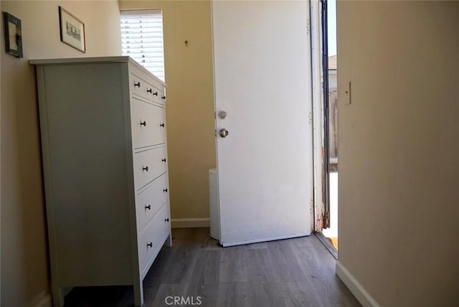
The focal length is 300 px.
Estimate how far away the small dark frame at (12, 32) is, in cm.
133.9
